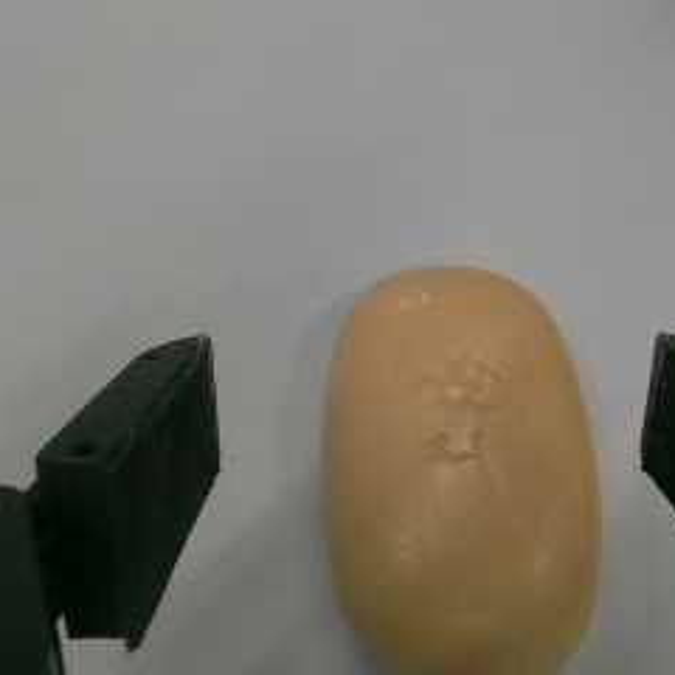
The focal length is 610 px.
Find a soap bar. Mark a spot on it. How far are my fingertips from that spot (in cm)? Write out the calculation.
Where the fingertips would meet: pixel (417, 378), depth ≈ 11.4 cm
Soap bar: pixel (459, 465), depth ≈ 12.1 cm
Forward = object depth - fingertip depth = 12.1 - 11.4 = 0.7 cm
Right of the fingertips ≈ 0.9 cm
Down from the fingertips ≈ 1.8 cm
Total distance = √(forward² + right² + down²) = √(0.7² + 0.9² + 1.8²) = 2.1 cm
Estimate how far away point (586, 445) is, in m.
0.13
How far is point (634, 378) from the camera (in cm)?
15.9
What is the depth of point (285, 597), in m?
0.13
